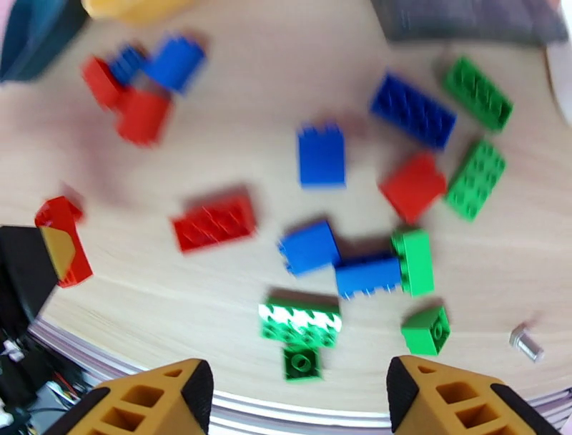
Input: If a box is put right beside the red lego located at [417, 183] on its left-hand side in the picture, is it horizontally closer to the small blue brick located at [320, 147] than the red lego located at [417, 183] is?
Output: yes
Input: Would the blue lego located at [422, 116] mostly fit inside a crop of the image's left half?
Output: no
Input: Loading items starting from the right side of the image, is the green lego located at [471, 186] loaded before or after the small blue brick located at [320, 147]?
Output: before
